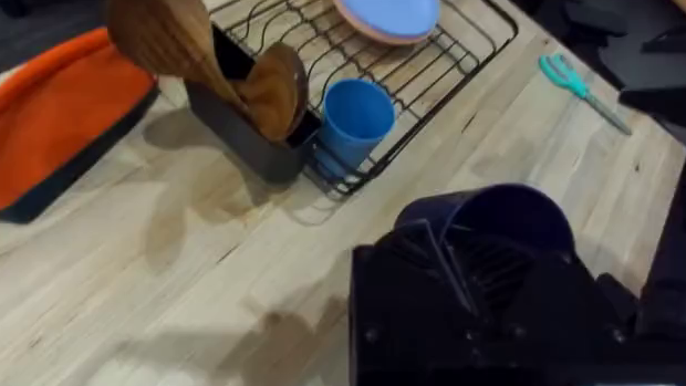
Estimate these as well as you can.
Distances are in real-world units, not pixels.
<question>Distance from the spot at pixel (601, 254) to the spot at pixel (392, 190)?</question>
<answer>about 33.2 centimetres</answer>
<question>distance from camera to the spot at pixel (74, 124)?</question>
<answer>about 39.3 centimetres</answer>
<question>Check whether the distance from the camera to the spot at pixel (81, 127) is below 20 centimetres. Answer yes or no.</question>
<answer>no</answer>
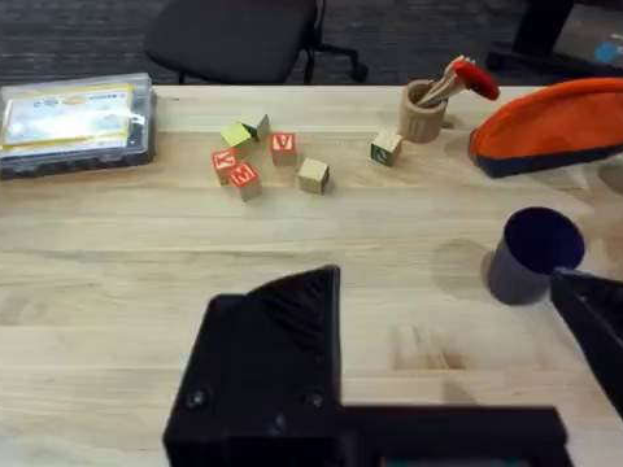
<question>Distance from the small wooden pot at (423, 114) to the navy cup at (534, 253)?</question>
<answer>about 21.7 centimetres</answer>
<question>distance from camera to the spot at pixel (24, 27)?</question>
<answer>about 213.7 centimetres</answer>
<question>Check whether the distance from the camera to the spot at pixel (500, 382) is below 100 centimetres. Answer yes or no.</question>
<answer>yes</answer>
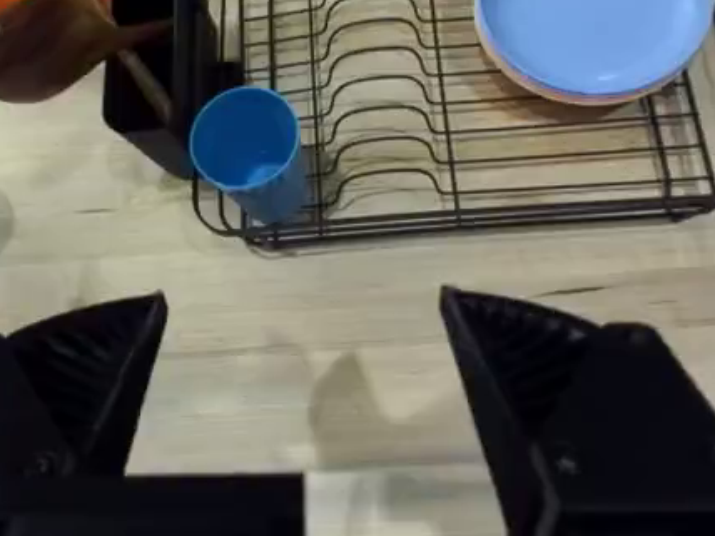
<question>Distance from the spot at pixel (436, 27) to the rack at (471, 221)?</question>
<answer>about 18.4 centimetres</answer>
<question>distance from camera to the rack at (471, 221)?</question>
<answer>about 50.4 centimetres</answer>
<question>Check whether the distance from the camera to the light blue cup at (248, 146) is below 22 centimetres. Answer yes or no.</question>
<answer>no</answer>
